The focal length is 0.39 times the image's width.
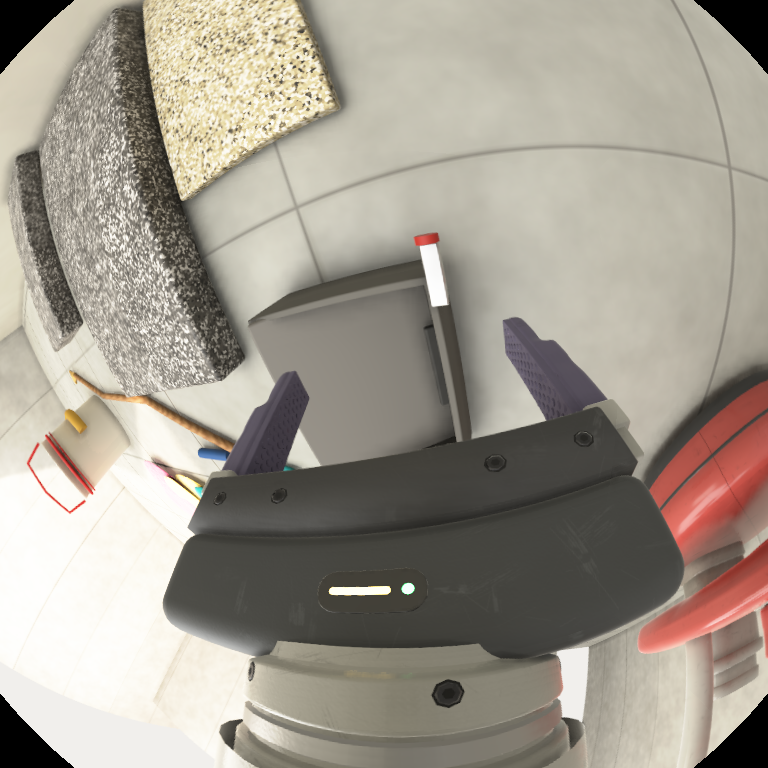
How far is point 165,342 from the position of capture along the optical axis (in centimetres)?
42.2

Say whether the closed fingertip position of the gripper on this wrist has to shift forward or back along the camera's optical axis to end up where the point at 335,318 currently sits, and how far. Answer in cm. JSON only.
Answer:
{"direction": "forward", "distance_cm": 18.0}

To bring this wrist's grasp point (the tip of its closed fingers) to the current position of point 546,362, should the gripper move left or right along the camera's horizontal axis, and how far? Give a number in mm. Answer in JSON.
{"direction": "right", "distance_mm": 52}

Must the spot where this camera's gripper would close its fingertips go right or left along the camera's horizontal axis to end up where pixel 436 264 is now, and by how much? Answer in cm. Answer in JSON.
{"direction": "right", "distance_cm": 3.4}

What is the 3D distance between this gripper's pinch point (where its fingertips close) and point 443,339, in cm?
13.6

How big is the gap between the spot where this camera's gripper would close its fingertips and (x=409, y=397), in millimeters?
256

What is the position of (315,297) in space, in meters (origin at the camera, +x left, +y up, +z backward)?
(0.073, 0.092, -0.303)

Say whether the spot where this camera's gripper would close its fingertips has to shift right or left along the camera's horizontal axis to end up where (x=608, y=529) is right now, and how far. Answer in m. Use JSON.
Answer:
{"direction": "right", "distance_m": 0.029}

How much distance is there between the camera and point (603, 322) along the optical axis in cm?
30.3

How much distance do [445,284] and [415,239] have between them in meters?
0.04

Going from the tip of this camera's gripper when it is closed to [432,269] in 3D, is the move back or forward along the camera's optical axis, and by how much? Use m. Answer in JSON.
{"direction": "forward", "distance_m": 0.076}

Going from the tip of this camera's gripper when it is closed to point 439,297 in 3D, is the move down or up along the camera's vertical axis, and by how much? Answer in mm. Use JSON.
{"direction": "up", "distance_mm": 61}

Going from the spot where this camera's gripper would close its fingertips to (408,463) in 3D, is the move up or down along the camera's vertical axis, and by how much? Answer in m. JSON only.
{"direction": "down", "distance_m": 0.029}

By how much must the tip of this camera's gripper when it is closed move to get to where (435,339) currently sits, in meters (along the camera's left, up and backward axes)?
(-0.056, 0.043, -0.210)

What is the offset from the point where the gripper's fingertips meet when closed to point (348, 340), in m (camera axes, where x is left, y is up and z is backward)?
(0.050, 0.040, -0.196)

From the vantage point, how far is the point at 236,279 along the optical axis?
409 mm

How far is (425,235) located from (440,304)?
0.201 feet

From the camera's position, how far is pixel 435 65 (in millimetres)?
184

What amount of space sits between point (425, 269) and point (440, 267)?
0.01 metres

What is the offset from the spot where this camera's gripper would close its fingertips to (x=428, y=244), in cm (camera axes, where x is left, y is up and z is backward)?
(-2.7, 9.9, -6.5)
